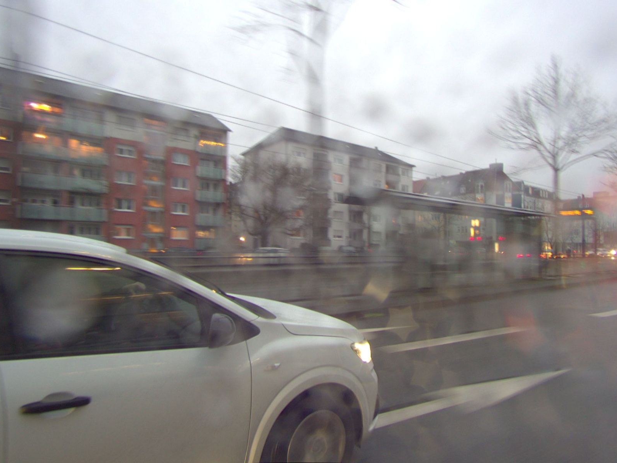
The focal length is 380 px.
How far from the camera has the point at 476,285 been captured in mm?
10894

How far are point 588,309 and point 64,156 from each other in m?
39.9

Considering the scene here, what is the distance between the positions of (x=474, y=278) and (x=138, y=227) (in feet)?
115

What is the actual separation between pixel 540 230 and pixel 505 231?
2.74 m

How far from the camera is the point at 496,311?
7943 millimetres

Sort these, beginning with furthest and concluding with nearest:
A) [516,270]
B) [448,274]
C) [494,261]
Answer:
[516,270] > [494,261] > [448,274]

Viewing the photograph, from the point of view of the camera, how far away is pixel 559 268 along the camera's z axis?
15541 millimetres

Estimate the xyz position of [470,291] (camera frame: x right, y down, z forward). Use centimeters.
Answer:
(424, 151, 1002)

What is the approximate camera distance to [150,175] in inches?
1559

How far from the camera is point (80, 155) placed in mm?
35477

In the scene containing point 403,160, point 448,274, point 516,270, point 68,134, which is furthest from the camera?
point 403,160

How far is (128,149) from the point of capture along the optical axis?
1525 inches

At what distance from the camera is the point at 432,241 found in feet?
36.6

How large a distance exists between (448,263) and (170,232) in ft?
117

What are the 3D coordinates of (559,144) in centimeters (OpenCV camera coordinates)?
(1101, -368, 1687)

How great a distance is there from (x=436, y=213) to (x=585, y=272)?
394 inches

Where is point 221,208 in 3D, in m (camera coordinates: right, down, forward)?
(-10.21, -2.61, 44.51)

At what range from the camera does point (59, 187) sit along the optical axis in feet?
113

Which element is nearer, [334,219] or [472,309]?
[472,309]

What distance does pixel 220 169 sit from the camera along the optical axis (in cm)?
4435

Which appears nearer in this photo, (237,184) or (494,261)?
(494,261)

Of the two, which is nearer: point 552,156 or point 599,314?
point 599,314

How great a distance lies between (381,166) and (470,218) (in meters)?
51.8
